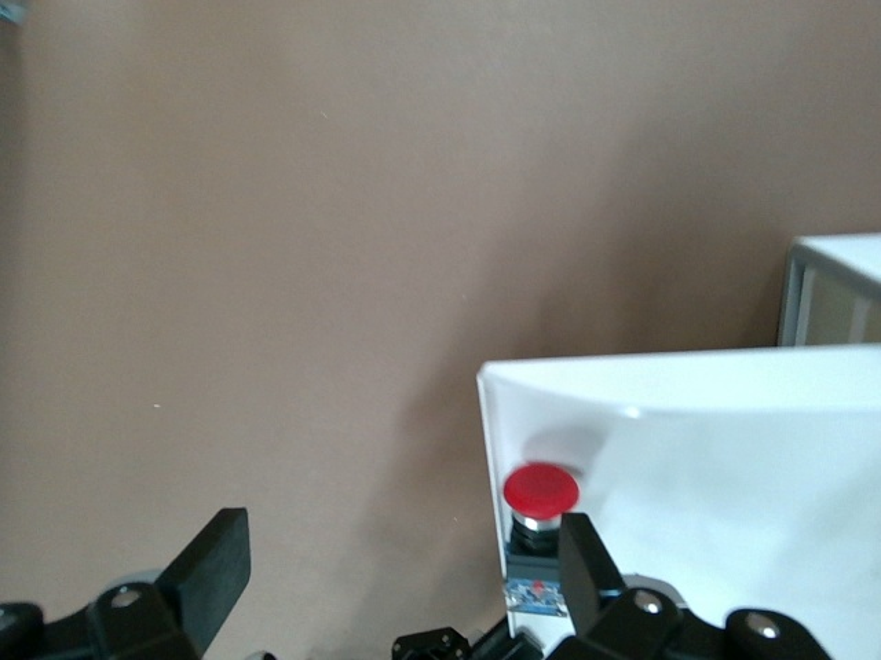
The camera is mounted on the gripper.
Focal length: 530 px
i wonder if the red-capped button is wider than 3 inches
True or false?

False

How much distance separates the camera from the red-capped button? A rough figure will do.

10 inches

